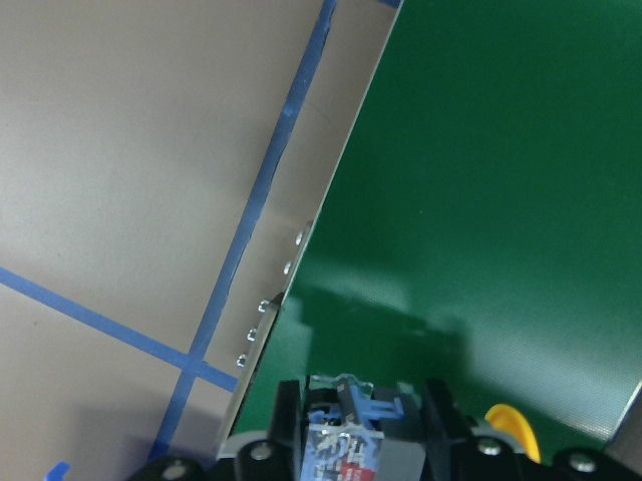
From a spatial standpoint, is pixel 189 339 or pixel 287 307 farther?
pixel 189 339

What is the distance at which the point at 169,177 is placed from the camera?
272mm

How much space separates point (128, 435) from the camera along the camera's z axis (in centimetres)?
29.3

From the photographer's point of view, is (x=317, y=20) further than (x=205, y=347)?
No

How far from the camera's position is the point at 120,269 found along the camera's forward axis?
0.281 meters

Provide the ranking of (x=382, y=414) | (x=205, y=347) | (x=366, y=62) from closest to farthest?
(x=382, y=414) → (x=366, y=62) → (x=205, y=347)

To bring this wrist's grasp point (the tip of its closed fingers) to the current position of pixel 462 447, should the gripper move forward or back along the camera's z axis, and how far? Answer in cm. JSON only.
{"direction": "back", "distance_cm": 4.5}

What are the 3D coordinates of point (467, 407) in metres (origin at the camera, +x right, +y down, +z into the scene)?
(0.061, 0.072, 0.198)

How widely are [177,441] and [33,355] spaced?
10.7 cm

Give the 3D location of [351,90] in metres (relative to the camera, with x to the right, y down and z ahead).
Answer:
(0.015, -0.083, 0.257)

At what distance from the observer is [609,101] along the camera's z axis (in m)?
0.180

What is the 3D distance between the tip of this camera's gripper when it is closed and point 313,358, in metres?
0.045

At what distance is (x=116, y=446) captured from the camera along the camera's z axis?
29.5 cm

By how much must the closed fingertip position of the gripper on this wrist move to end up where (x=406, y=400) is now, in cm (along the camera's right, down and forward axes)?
(1.6, -0.3, 0.0)

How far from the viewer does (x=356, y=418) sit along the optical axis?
14.4 centimetres

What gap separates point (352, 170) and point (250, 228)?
0.099m

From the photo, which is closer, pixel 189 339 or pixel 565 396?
pixel 565 396

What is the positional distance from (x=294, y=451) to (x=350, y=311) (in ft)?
0.262

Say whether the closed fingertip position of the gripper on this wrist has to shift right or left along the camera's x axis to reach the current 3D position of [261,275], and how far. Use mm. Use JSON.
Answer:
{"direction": "left", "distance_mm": 50}

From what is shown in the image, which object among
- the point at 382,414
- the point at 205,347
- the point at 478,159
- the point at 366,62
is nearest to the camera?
the point at 382,414

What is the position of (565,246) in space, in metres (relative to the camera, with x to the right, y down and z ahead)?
(0.097, 0.003, 0.187)

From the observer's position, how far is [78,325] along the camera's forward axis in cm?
28.9

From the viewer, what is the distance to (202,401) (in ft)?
0.935

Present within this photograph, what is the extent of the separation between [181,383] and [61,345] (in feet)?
0.264

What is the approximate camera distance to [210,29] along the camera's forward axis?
0.262m

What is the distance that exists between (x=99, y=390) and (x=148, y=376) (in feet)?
0.114

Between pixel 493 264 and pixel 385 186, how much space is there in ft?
0.178
